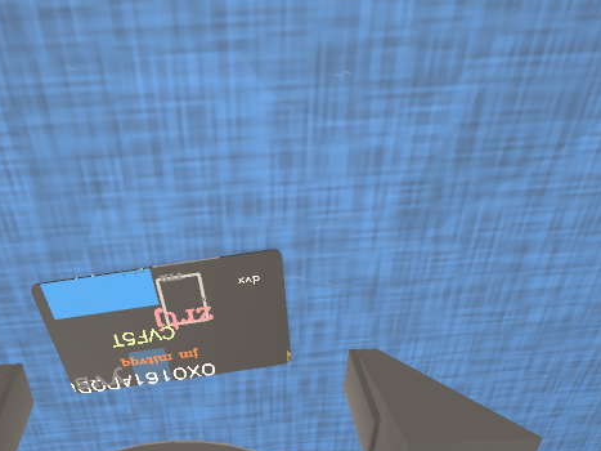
Q: How far are the pincers' tips from the card in mm? Reply in plain English.
A: The card lies roughly 30 millimeters from the fingertips.
Q: Is the spot at pixel (34, 133) positioned less than 30 millimeters from the arm's fingertips? Yes or no?
A: no
Q: Along the approach axis, how far is the spot at pixel (71, 239) ahead of the jaws in mm? Reply in plain English.
A: Measured along the approach axis, the fingertips are short of the spot at pixel (71, 239) by 28 millimeters.
